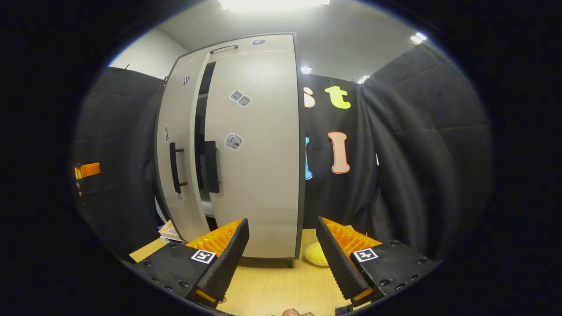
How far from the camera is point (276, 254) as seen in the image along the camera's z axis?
396 mm

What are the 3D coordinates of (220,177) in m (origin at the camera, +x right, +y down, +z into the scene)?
(-0.152, 0.046, 0.325)

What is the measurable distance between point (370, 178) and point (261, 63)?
1019 mm

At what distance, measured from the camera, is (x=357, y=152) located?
913 millimetres

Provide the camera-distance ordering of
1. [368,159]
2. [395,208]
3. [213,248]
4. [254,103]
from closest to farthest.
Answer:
[213,248], [254,103], [395,208], [368,159]

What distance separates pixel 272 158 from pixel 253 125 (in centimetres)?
10.3

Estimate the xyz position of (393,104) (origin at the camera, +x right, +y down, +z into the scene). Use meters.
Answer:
(0.739, -0.427, 0.622)

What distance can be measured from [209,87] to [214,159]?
0.741ft

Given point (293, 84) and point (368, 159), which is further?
point (368, 159)

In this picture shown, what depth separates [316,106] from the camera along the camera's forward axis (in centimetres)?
91.9

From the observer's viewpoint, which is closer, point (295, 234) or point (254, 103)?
point (254, 103)

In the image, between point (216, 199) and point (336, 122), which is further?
point (336, 122)

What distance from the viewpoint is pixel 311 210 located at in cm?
84.6

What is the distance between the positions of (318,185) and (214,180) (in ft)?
2.244

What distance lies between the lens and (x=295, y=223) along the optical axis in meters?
0.379

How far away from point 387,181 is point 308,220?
0.623 m

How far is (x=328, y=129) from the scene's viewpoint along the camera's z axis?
891 mm

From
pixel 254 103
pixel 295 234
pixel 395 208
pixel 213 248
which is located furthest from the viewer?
pixel 395 208

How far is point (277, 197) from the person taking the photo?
0.356 m

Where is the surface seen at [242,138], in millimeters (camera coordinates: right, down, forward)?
(-93, -62, 319)

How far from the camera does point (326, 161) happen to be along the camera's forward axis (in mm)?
856

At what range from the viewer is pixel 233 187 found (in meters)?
0.333

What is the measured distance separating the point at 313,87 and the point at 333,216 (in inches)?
44.38
